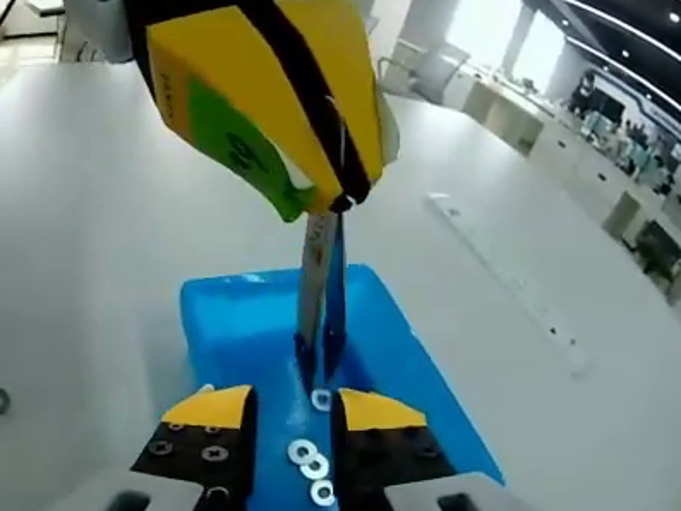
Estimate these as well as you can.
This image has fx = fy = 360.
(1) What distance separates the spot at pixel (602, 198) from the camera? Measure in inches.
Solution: 75.9 in
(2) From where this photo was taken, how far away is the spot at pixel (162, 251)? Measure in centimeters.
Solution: 24.9 cm
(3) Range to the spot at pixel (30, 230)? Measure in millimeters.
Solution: 206 mm
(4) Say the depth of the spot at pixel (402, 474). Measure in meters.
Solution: 0.072 m
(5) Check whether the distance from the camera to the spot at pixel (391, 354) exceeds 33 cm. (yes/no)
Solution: no
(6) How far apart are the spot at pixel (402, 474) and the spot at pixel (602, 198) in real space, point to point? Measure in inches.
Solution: 101.4 in
